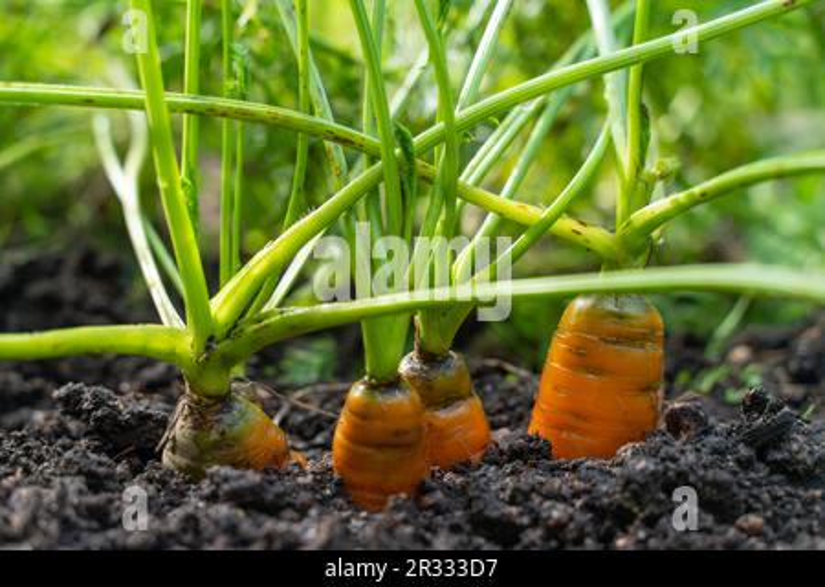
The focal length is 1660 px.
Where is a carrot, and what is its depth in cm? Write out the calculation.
Location: (602, 376)
Edge pixels: (572, 457), (629, 296)
Apparent span = √((629 - 572)² + (457 - 296)²) = 171 px
Actual span ≈ 4.6 cm
Depth = focal length · actual span / apparent span = 1660 · 4.6 / 171 = 44.7 cm
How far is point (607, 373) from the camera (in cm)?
44.6
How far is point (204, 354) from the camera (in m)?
0.419
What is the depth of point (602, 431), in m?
0.446
